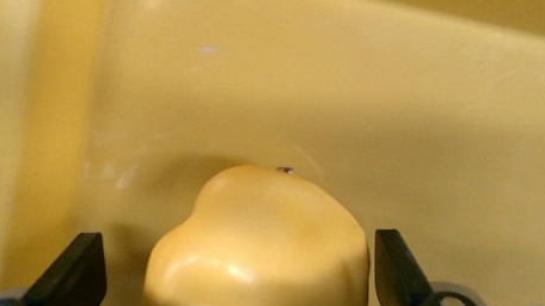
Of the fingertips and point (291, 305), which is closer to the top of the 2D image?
the fingertips

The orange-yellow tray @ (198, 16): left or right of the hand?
left

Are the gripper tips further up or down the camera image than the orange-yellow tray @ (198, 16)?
down

